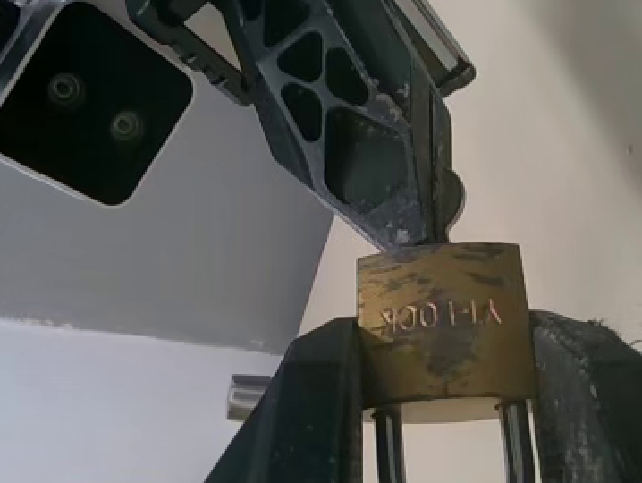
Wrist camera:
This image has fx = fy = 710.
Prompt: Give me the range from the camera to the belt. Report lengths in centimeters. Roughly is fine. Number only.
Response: no belt in this image

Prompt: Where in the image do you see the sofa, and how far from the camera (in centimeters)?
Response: not found

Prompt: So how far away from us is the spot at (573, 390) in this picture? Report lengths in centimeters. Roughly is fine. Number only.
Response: 8

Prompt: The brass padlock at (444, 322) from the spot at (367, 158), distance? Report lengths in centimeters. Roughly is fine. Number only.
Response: 3

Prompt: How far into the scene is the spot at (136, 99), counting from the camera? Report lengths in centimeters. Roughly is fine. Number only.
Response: 17

